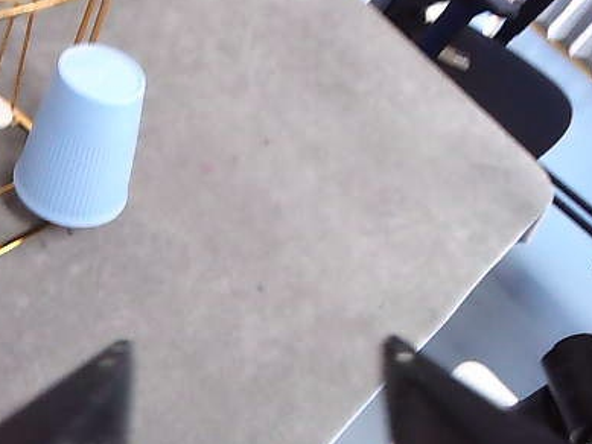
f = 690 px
**Question:** need distance the spot at x=410, y=67 to the spot at x=207, y=327
In centimeters, please. Tell me briefly.
**Answer:** Close to 55.2 cm.

**Question:** need distance the spot at x=41, y=286 to the spot at x=321, y=344
In centimeters, please. Tell me briefly.
**Answer:** Close to 23.3 cm.

**Question:** need distance the spot at x=522, y=288 to the spot at x=586, y=282
In centimeters, please. Tell me briefly.
**Answer:** Close to 31.8 cm.

**Question:** What's the distance from my viewpoint to the spot at x=274, y=63? In centimeters, please. Answer in a sentence.
**Answer:** The depth is 80.8 cm.

**Question:** Can you tell how much farther the camera is from the spot at x=586, y=282 than from the spot at x=410, y=67? In centimeters, please. Tell me briefly.
**Answer:** 138.0 cm more distance.

